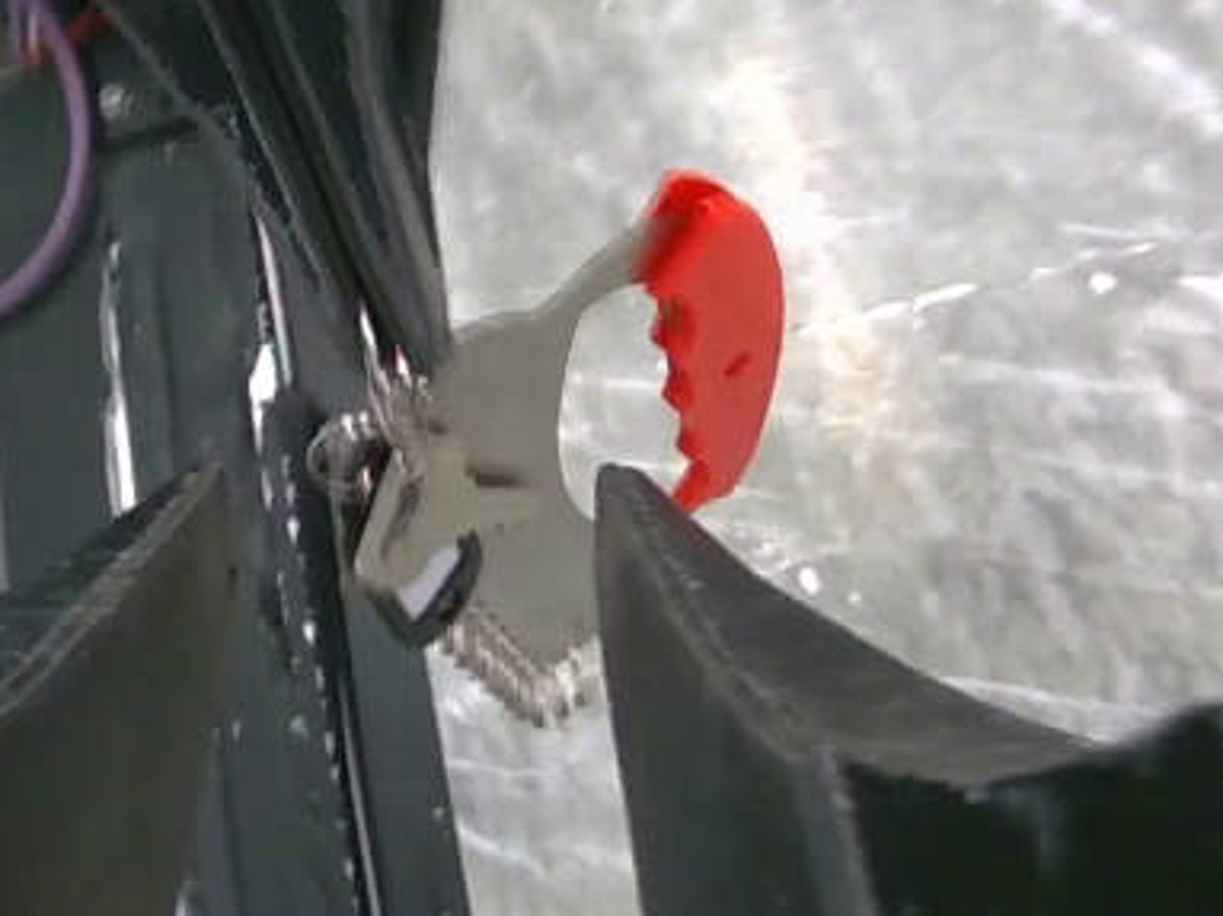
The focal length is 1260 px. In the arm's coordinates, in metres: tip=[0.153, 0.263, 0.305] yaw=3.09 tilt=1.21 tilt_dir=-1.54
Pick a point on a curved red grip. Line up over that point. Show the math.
Curved red grip: pixel (707, 266)
Where the gripper would land: (506, 569)
Gap right in the picture ~ 0.036 m
Gap up in the picture ~ 0.049 m
Picture right, in the arm's axes = (cos(yaw), sin(yaw)) = (cos(3.09), sin(3.09)) = (-0.999, 0.052)
Picture up, in the arm's axes = (-sin(yaw), cos(yaw)) = (-0.052, -0.999)
Move = gap right * picture right + gap up * picture up = 0.036 * (-0.999, 0.052) + 0.049 * (-0.052, -0.999) = (-0.039, -0.047) m
Target = tip + move = (0.153, 0.263) + (-0.039, -0.047) = (0.114, 0.216) m
Length of the move = sqrt((-0.039)**2 + (-0.047)**2) = 0.061 m
Already lined up (within 0.02 m)? 0.061 >= 0.02, so no
